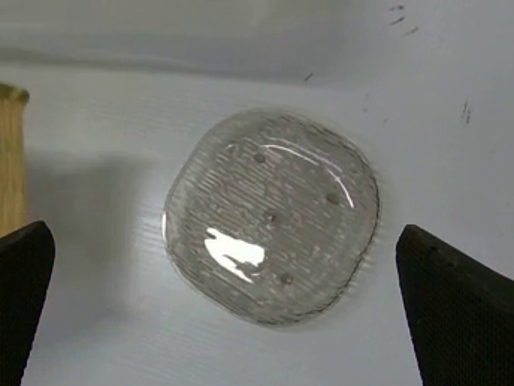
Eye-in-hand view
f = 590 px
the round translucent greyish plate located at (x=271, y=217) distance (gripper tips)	27.8 centimetres.
